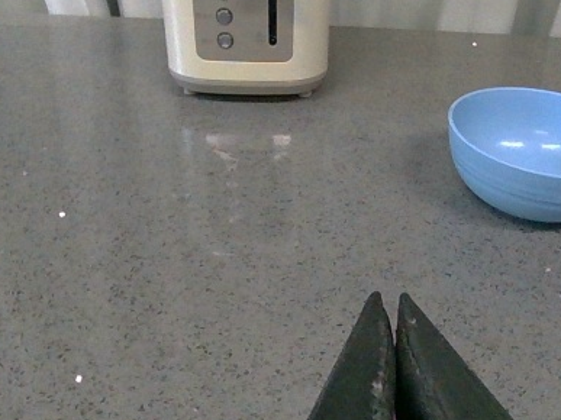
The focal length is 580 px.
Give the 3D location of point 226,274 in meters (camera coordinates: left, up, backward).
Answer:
(0.030, -0.037, -0.340)

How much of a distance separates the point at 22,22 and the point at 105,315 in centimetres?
57.2

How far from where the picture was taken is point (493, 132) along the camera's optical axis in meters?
0.43

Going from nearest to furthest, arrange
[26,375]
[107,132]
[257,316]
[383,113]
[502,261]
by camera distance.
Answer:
[26,375] → [257,316] → [502,261] → [107,132] → [383,113]

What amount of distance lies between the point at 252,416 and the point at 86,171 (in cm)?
25.1

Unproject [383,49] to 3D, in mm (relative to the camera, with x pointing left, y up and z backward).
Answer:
(-124, 193, -685)

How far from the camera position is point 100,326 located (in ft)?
1.01

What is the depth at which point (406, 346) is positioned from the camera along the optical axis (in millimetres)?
83

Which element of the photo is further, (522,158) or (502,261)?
(522,158)

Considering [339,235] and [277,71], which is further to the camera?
[277,71]

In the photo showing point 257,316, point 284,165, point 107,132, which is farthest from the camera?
point 107,132

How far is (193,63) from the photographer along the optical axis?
515mm

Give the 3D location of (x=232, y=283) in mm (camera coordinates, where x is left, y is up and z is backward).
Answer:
(27, -41, -334)

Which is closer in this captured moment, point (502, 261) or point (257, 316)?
point (257, 316)

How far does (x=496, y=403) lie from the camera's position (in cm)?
7.2

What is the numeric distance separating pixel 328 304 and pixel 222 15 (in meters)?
0.28

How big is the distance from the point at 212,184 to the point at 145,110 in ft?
0.48

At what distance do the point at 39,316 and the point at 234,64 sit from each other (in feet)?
0.93

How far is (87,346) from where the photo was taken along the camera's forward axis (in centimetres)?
29.6

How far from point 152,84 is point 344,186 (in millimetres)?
258

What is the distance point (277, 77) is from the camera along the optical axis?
51.8cm

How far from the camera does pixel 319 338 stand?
0.30 metres

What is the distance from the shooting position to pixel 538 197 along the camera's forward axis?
0.34 metres
